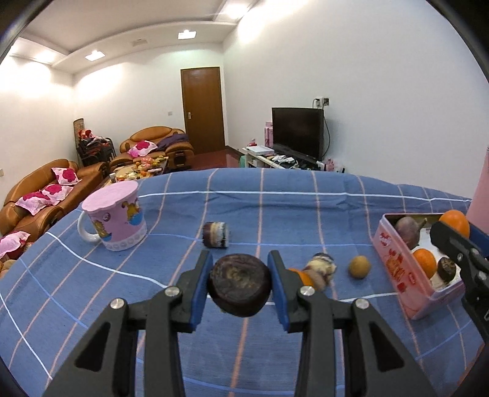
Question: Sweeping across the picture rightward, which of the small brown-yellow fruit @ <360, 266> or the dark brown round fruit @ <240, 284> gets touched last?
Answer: the small brown-yellow fruit

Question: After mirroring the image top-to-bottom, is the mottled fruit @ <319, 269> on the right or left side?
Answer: right

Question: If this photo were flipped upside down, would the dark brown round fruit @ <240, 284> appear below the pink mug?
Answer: no

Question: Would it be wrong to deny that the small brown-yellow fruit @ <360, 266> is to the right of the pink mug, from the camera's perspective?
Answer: yes

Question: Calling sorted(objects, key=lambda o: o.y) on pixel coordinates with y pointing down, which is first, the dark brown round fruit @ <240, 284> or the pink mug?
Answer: the pink mug

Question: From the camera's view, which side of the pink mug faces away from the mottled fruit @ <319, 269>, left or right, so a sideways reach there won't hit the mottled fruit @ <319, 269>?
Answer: left

